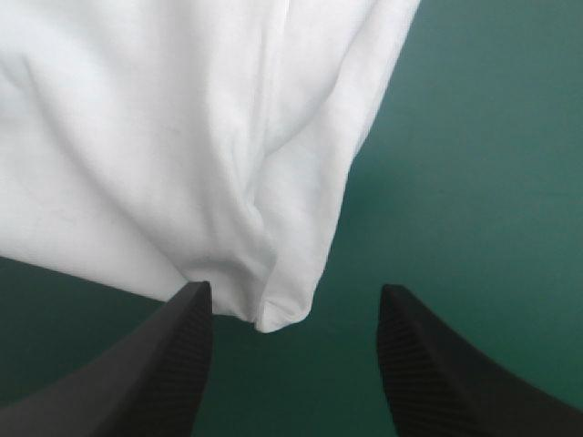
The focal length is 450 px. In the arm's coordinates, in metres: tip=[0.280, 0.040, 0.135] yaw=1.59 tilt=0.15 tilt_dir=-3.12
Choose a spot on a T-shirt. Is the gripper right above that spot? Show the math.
T-shirt: pixel (181, 137)
Going straight down, the gripper lands at: (293, 254)
Offset right in the picture ~ -0.037 m
Offset up in the picture ~ 0.045 m
Picture right, in the arm's axes = (cos(yaw), sin(yaw)) = (cos(1.59), sin(1.59)) = (-0.019, 1.000)
Picture up, in the arm's axes = (-sin(yaw), cos(yaw)) = (-1.000, -0.019)
Move = offset right * picture right + offset up * picture up = -0.037 * (-0.019, 1.000) + 0.045 * (-1.000, -0.019) = (-0.044, -0.038) m
Goal = tip + move = (0.280, 0.040) + (-0.044, -0.038) = (0.236, 0.002) m
Length of the move = sqrt((-0.044)**2 + (-0.038)**2) = 0.058 m
Lined up (within 0.02 m)? 0.058 >= 0.02, so no
